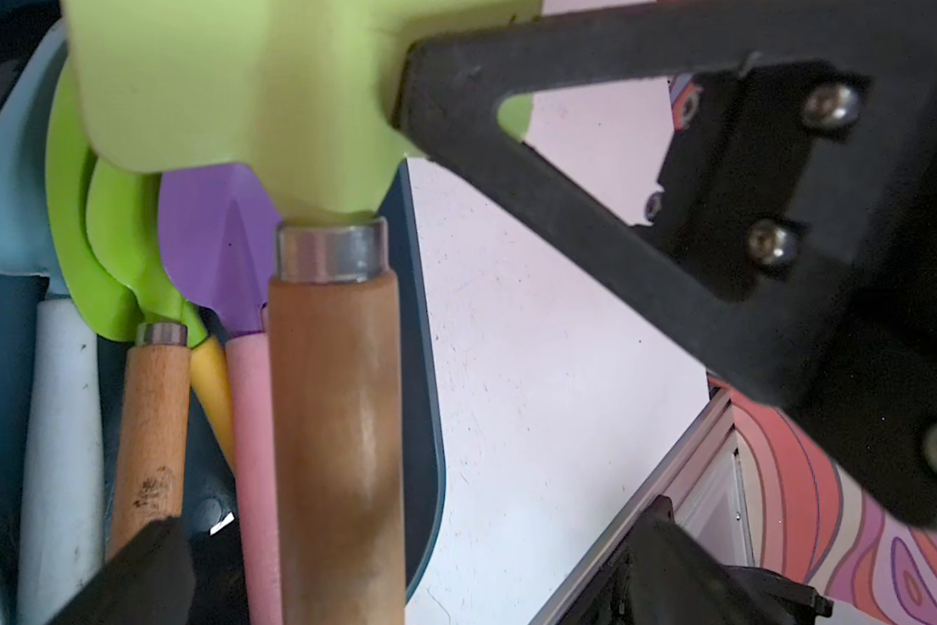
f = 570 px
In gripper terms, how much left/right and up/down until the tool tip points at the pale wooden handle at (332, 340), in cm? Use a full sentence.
The lateral and vertical move bringing the gripper in line with the pale wooden handle at (332, 340) is 1.2 cm left and 3.2 cm up.
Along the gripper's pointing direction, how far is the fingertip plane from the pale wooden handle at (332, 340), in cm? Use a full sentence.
In the gripper's forward direction, the gap from the tips to the pale wooden handle at (332, 340) measures 1.2 cm.
